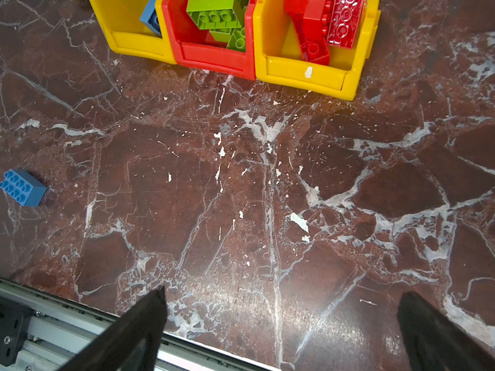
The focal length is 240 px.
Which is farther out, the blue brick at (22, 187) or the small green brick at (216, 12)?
the blue brick
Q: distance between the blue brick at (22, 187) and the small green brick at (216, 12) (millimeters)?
approximately 385mm
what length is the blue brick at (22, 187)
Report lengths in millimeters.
approximately 72mm
